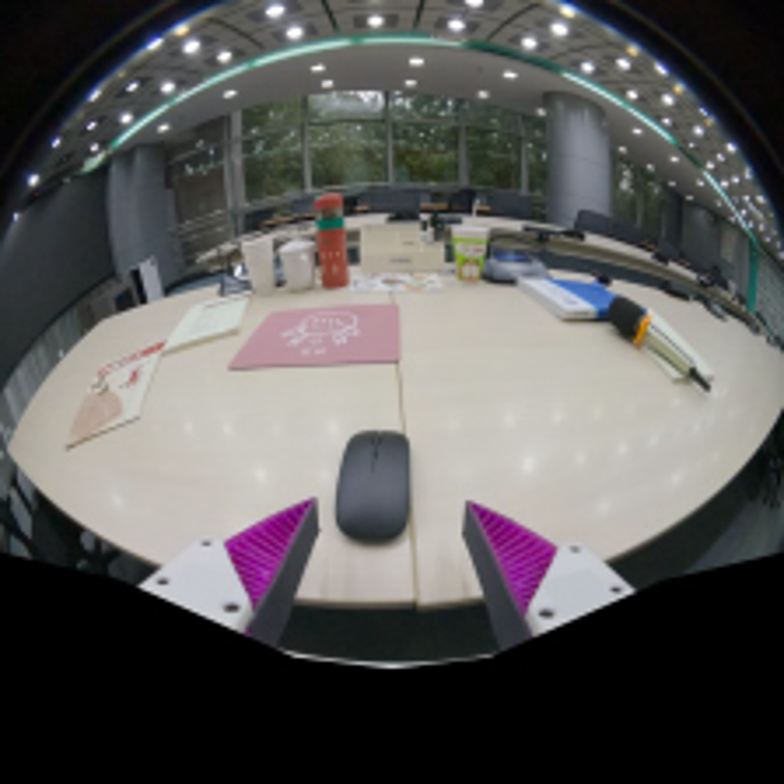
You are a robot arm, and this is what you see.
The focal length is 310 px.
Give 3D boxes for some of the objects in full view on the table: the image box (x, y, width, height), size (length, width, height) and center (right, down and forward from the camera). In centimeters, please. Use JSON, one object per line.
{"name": "black computer mouse", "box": [336, 430, 74, 112], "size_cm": [9.4, 5.4, 2.8], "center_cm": [-1.3, 7.5, 23.9]}

